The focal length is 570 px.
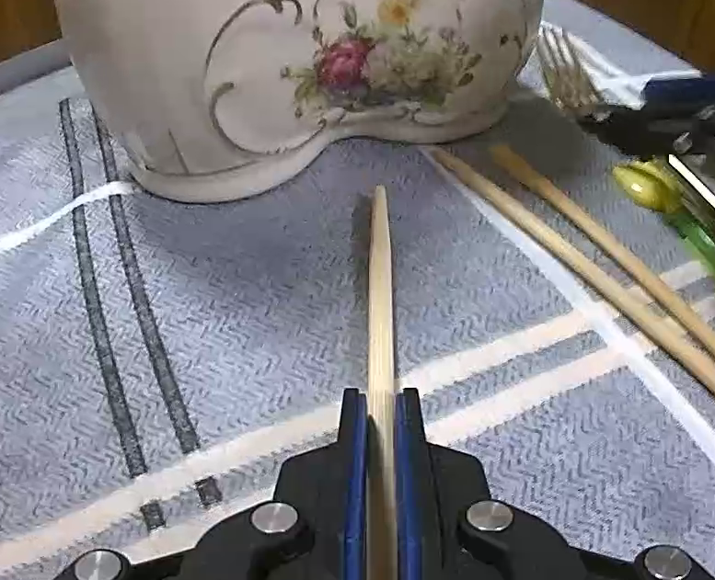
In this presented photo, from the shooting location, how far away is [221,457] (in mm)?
127

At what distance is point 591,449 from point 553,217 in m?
0.085

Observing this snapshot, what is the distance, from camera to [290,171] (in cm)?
19.2

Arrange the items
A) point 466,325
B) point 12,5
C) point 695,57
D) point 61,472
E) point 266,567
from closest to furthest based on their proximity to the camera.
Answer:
point 266,567 < point 61,472 < point 466,325 < point 695,57 < point 12,5

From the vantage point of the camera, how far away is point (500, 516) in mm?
77

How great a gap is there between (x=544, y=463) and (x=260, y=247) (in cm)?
10.3

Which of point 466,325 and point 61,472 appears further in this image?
point 466,325

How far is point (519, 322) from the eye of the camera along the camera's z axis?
0.500ft

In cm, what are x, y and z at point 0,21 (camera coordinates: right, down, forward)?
(-95.5, -70.0, 115.8)

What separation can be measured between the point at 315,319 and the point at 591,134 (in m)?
0.143

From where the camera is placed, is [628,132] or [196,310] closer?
[196,310]

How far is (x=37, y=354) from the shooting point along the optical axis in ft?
0.475

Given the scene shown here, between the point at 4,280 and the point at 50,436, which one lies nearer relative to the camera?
the point at 50,436

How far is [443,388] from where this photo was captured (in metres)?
0.139

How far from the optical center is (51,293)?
0.159 metres

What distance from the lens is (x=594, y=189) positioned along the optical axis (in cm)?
19.0

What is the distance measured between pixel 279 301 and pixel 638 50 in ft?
0.837

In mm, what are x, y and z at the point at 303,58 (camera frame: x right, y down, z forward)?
(-16, -67, 154)

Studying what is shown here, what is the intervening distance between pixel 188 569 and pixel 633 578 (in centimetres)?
6.2

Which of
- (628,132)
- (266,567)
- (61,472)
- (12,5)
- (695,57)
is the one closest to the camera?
(266,567)

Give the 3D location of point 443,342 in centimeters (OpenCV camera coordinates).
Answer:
(2.3, 1.4, 14.8)

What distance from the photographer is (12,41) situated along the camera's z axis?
1217 millimetres

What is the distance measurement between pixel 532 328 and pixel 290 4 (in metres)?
0.111
